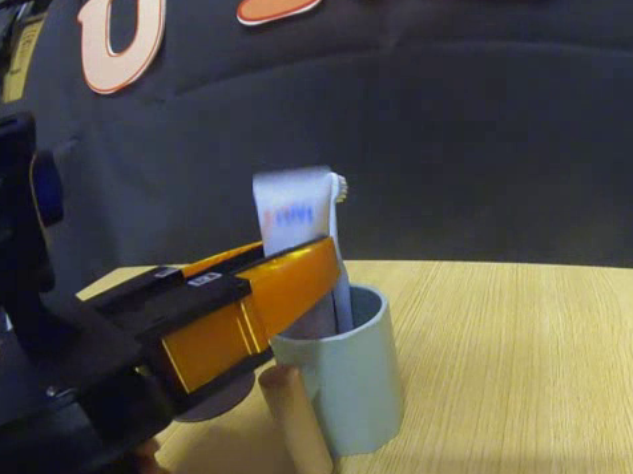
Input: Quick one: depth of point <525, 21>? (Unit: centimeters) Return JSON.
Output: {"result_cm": 35.4}
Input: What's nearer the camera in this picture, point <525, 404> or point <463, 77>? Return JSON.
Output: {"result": "point <525, 404>"}
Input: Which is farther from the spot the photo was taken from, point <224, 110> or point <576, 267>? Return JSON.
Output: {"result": "point <224, 110>"}
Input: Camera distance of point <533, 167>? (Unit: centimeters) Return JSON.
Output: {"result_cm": 42.5}
